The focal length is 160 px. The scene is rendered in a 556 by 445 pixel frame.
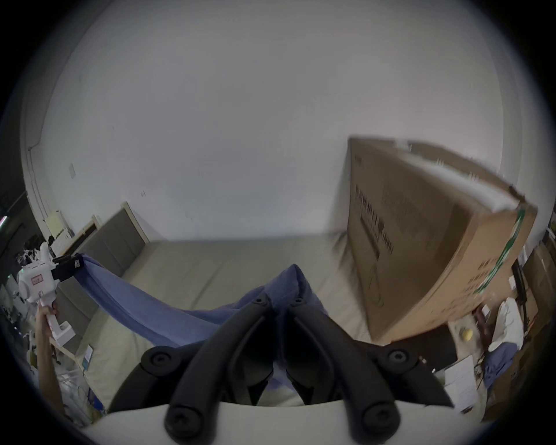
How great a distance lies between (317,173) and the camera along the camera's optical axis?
71.0cm

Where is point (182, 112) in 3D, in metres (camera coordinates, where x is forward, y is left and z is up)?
(0.588, 0.455, 0.524)

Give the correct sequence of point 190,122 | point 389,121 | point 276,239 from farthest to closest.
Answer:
point 276,239 → point 190,122 → point 389,121

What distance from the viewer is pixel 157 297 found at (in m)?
0.621

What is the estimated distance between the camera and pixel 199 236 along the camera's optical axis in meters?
1.008

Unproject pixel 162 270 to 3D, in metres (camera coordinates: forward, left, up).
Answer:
(0.793, 0.682, -0.280)

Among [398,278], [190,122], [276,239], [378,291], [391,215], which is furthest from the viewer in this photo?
[276,239]

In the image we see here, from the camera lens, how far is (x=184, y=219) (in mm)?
943

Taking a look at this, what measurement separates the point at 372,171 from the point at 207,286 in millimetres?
781

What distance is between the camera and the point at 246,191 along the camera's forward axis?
79.7 cm

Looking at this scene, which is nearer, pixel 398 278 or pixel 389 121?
pixel 398 278

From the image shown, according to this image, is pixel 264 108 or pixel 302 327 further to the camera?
pixel 264 108

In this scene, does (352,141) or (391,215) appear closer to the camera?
(391,215)

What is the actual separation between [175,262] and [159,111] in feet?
2.773

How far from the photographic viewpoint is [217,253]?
2.818 feet

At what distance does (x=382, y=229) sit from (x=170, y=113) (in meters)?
1.006

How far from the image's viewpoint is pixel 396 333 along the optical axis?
0.302 meters

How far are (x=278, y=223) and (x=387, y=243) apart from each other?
59.3 cm

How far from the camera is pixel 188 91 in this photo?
528 mm

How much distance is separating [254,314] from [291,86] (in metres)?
0.735

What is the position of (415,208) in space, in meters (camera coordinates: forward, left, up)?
(0.225, -0.245, 0.025)

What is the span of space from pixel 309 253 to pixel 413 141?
75.5 cm

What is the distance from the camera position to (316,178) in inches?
28.41
